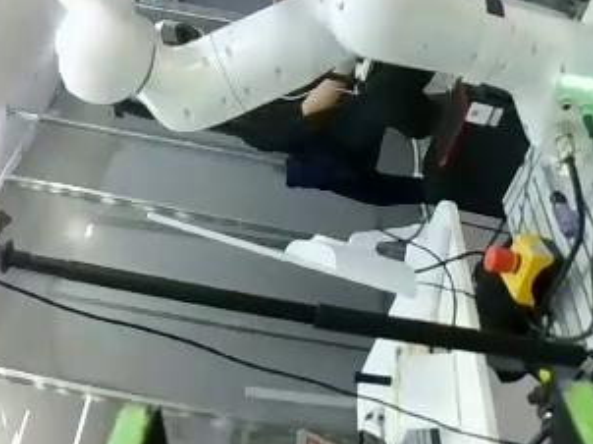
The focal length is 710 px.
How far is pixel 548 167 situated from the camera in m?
1.019

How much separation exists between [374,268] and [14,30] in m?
3.216

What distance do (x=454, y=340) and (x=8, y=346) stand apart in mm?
2580

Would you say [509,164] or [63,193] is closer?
[509,164]

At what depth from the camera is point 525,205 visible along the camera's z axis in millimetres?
1081

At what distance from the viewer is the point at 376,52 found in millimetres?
792

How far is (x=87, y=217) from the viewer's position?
347.1 centimetres

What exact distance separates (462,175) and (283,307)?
177.1 centimetres

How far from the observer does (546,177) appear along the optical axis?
1016mm

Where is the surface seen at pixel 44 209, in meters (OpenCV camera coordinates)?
(-1.272, -0.062, 3.408)

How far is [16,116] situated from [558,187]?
132.70 inches

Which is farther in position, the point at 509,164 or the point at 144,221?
the point at 144,221

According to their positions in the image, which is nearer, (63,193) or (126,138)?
(63,193)

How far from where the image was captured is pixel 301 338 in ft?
10.954

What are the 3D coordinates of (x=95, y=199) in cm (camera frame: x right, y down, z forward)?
(-103.9, -11.5, 354.5)

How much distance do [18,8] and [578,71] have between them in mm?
3423

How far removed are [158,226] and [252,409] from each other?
1.114m

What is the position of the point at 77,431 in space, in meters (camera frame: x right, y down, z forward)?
(-0.860, 0.818, 2.598)

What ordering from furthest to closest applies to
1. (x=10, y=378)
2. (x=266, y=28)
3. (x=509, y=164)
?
(x=10, y=378) → (x=509, y=164) → (x=266, y=28)

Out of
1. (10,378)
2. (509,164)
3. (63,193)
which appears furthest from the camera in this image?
(63,193)

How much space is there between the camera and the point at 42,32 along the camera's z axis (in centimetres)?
399.0

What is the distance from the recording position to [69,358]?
2849 mm

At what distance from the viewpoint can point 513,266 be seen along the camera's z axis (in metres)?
0.952
